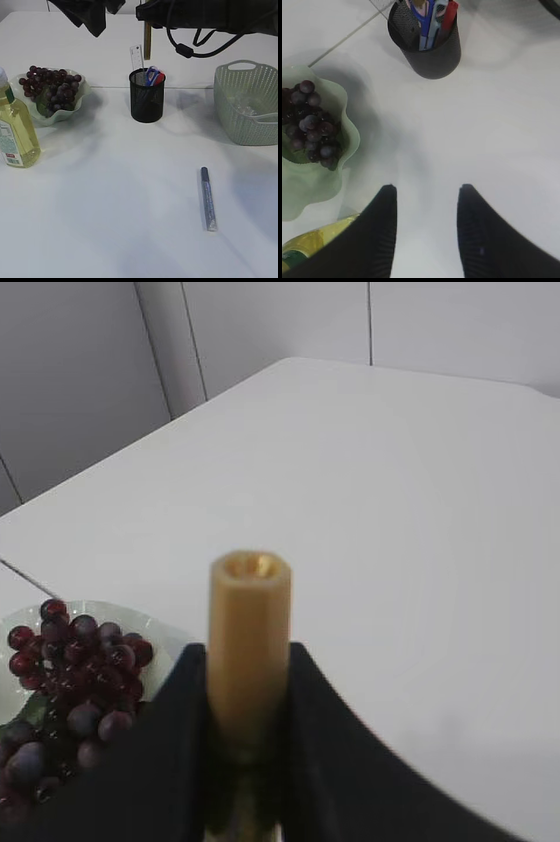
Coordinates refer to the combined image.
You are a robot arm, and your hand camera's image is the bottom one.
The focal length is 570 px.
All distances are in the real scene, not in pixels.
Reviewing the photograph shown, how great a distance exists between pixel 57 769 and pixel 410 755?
209 millimetres

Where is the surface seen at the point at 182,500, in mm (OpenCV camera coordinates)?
(-112, -70, 649)

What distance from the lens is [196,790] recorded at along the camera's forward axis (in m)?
0.08

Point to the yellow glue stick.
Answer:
(246, 634)

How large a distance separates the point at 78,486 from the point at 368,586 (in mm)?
417

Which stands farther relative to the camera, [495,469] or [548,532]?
[495,469]

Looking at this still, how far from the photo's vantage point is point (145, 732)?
8.3 cm

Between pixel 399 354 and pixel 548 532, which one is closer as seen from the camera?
pixel 548 532

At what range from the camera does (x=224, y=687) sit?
91mm

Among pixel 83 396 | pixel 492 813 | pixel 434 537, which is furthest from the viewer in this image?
pixel 83 396

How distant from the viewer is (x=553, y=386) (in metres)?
0.72

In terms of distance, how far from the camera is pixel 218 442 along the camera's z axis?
75.6 cm

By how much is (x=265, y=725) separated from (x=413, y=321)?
813 millimetres

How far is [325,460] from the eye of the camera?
0.67m

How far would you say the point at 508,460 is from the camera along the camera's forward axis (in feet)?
2.02

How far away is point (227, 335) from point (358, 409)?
432 millimetres

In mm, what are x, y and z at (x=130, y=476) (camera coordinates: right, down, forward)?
(-191, -109, 717)

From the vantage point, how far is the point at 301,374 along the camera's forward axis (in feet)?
2.96
